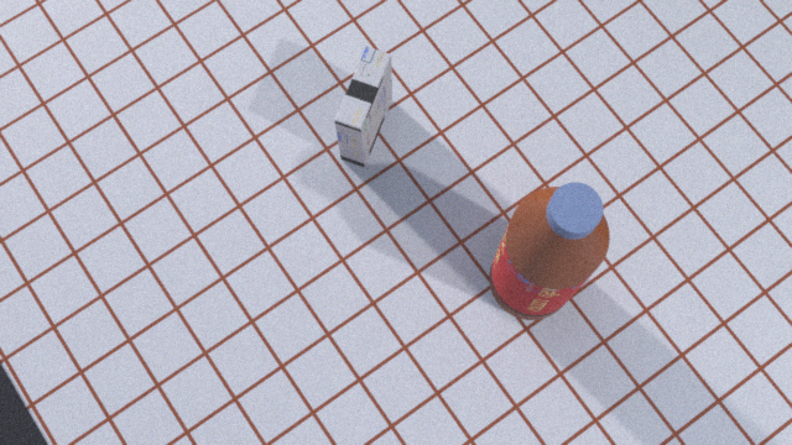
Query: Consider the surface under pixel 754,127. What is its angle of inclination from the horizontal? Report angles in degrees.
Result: 0
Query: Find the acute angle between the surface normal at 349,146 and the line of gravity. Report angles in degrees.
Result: 90
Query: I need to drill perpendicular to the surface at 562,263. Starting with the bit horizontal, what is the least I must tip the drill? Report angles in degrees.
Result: 27
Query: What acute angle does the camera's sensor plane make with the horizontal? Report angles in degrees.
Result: 16
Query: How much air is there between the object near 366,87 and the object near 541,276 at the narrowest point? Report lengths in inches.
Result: 5
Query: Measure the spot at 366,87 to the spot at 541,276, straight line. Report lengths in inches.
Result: 8
